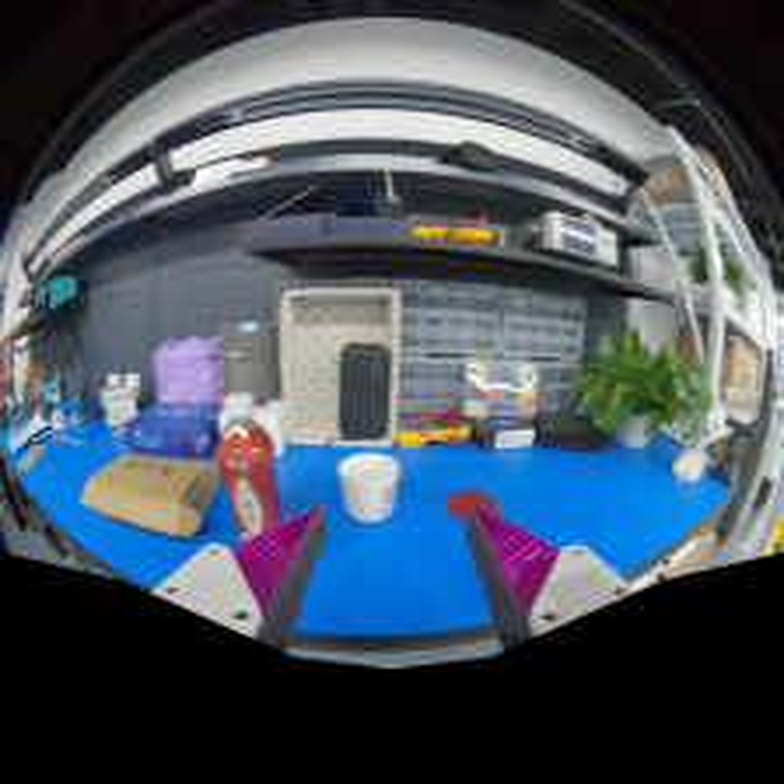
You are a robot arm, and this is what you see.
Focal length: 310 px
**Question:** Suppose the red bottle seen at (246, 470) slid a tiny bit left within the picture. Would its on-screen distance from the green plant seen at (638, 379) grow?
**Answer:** yes

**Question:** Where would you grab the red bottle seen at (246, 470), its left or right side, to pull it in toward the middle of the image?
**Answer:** right

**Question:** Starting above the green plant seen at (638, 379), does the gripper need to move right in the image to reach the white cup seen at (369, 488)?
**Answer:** no

